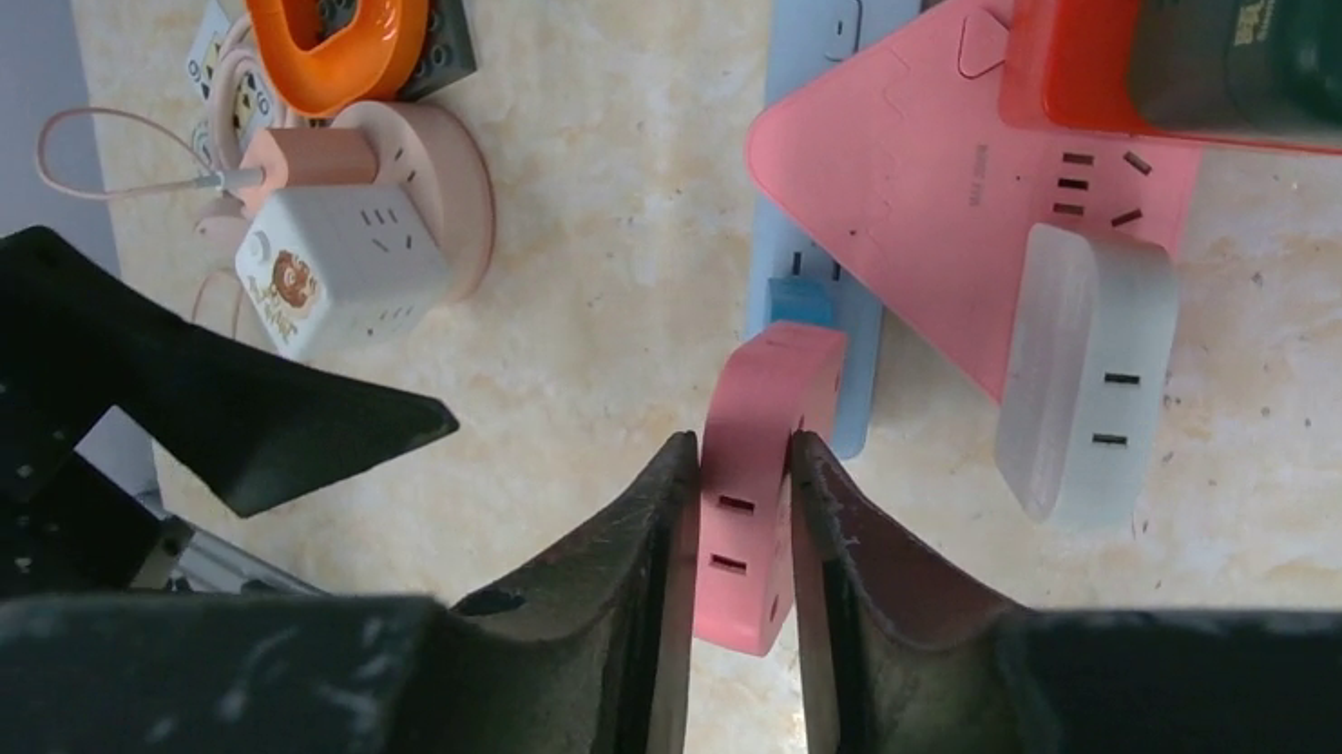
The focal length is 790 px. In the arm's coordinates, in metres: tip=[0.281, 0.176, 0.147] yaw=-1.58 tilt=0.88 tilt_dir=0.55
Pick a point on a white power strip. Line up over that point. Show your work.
White power strip: at (1096, 323)
Spot straight below the gripper: (747, 446)
Offset right in the picture ~ 0.054 m
Offset up in the picture ~ 0.023 m
Picture right, in the arm's axes = (cos(yaw), sin(yaw)) = (cos(-1.58), sin(-1.58)) = (-0.009, -1.000)
Picture up, in the arm's axes = (-sin(yaw), cos(yaw)) = (1.000, -0.009)
Move = offset right * picture right + offset up * picture up = 0.054 * (-0.009, -1.000) + 0.023 * (1.000, -0.009) = (0.023, -0.054) m
Goal = tip + move = (0.281, 0.176) + (0.023, -0.054) = (0.304, 0.122) m
Distance to move = sqrt(0.023**2 + (-0.054)**2) = 0.059 m
Lined up before moving (within 0.02 m)? 0.059 >= 0.02, so no
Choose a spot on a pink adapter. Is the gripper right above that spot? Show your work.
Pink adapter: at (781, 377)
Spot straight below the gripper: (747, 446)
Offset right in the picture ~ 0.004 m
Offset up in the picture ~ 0.013 m
Picture right, in the arm's axes = (cos(yaw), sin(yaw)) = (cos(-1.58), sin(-1.58)) = (-0.009, -1.000)
Picture up, in the arm's axes = (-sin(yaw), cos(yaw)) = (1.000, -0.009)
Move = offset right * picture right + offset up * picture up = 0.004 * (-0.009, -1.000) + 0.013 * (1.000, -0.009) = (0.013, -0.004) m
Goal = tip + move = (0.281, 0.176) + (0.013, -0.004) = (0.294, 0.172) m
Distance to move = sqrt(0.013**2 + (-0.004)**2) = 0.014 m
Lined up (within 0.02 m)? 0.014 < 0.02, so yes
